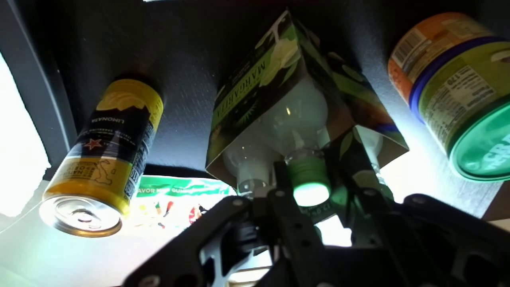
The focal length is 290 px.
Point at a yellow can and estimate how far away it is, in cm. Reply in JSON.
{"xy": [93, 186], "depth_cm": 19.8}
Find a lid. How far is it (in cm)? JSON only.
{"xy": [75, 213], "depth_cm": 20.4}
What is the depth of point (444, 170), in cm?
41.3
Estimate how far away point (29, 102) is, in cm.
26.6
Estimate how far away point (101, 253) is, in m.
0.528
